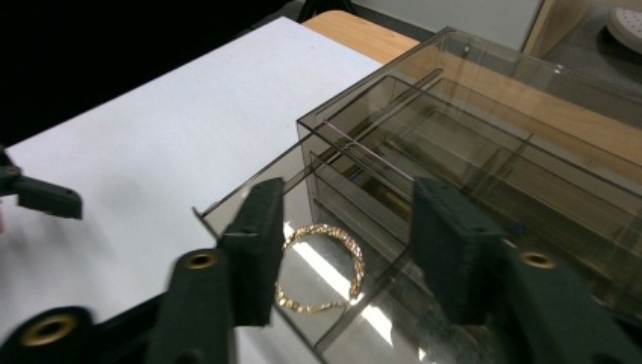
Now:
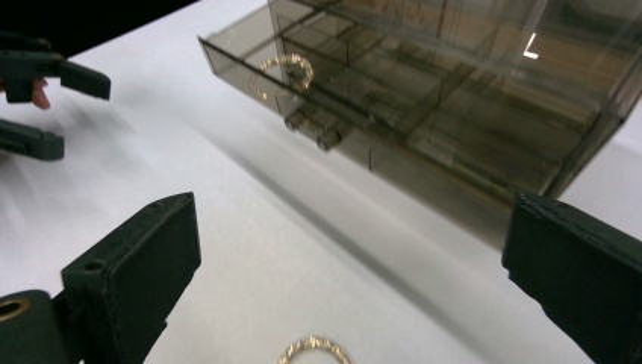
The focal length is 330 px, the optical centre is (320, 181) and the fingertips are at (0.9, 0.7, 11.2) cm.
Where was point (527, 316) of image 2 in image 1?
out of view
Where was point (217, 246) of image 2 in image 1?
out of view
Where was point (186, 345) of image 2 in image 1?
out of view
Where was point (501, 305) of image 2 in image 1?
out of view
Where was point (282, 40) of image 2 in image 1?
[315, 179]
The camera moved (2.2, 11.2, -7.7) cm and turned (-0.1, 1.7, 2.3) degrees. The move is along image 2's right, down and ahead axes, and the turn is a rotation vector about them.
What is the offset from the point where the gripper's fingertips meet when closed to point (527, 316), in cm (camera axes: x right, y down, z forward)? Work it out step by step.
Same point in image 1: out of view, so can't triangulate
Depth ≈ 18.9 cm
Right of the camera ≈ 12.0 cm
Down from the camera ≈ 7.8 cm
From the fingertips = (right, down, depth) - fingertips = (12.0, 7.8, 18.9) - (0.9, 0.7, 11.2) = (11.1, 7.1, 7.7) cm
Between the fingers? no
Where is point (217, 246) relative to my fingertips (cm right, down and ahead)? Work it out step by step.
Same point in image 1: out of view, so can't triangulate
Depth ≈ 23.4 cm
Right of the camera = (x - centre x) · depth / focal length = (217 - 320) · 23.4 / 330 = -7.3 cm
Down from the camera = (y - centre y) · depth / focal length = (246 - 181) · 23.4 / 330 = 4.6 cm
From the fingertips = (right, down, depth) - fingertips = (-7.3, 4.6, 23.4) - (0.9, 0.7, 11.2) = (-8.2, 3.9, 12.2) cm
Between the fingers? no
